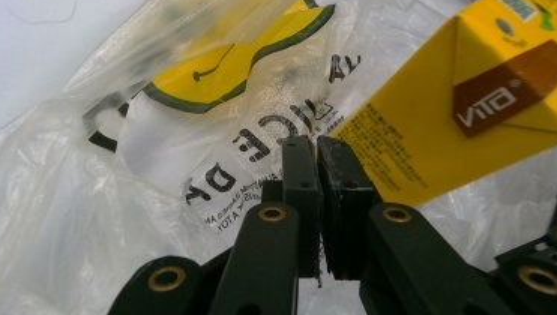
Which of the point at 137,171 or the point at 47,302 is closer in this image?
the point at 47,302

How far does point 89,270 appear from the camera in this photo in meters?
0.120

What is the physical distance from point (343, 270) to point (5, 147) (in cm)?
14.1

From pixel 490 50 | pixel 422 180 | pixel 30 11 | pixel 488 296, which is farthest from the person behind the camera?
pixel 30 11

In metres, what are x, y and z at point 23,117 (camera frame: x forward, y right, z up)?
(0.139, -0.109, 0.017)

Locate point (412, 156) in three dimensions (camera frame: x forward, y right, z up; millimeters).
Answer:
(105, 43, 0)

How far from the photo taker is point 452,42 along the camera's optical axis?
7.9cm

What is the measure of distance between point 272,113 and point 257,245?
0.084 m

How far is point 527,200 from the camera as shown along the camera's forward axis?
0.675 ft

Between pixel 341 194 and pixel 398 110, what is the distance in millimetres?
39

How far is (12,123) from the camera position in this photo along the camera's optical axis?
5.41 inches

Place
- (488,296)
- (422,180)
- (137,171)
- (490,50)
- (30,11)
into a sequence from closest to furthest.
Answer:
(488,296) → (490,50) → (422,180) → (137,171) → (30,11)

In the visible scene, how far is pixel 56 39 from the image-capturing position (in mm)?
160

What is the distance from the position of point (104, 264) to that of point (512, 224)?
0.719 feet

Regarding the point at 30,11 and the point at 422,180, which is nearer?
the point at 422,180

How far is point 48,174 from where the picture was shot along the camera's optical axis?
12.0 cm

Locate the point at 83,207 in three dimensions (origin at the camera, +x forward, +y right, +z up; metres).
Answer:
(0.117, -0.070, -0.018)

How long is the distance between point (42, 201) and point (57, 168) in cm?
1.4

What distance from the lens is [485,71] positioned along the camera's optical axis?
7.8 centimetres

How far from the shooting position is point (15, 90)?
0.471 ft

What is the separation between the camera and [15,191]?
125mm

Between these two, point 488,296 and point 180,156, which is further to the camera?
point 180,156
